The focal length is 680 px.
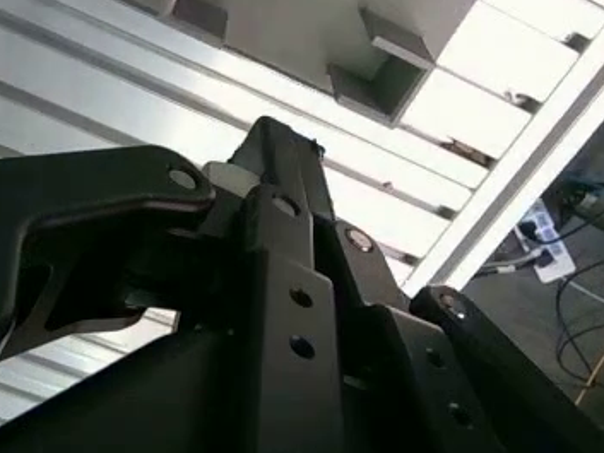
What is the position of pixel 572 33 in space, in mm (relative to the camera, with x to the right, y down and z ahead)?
(140, -101, 362)

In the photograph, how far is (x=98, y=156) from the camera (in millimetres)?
106

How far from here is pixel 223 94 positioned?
1.210 feet

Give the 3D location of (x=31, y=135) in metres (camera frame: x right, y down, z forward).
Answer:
(-0.156, -0.052, 0.376)

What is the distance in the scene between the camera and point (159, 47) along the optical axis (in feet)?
1.154

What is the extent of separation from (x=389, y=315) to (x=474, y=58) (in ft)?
0.951

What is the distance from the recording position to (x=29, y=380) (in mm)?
483

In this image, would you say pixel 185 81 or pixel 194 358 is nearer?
pixel 194 358

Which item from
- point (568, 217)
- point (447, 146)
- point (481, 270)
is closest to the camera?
point (447, 146)

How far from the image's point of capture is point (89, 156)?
0.343ft

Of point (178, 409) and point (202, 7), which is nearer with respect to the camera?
point (178, 409)

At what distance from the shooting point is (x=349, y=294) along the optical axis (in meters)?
0.115

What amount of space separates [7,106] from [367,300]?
1.042 ft

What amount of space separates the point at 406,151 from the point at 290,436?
13.28 inches

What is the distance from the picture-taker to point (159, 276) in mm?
111

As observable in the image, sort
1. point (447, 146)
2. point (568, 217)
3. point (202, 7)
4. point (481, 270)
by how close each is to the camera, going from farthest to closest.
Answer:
point (481, 270) > point (568, 217) > point (447, 146) > point (202, 7)

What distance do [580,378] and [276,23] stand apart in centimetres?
155.3

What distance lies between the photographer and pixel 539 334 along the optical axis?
1.591 meters

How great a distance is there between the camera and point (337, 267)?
0.401 ft

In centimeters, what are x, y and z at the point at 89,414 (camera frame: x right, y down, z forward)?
(-2.2, 2.0, 7.0)

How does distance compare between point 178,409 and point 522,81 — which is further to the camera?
point 522,81

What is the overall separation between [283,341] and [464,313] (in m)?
0.051
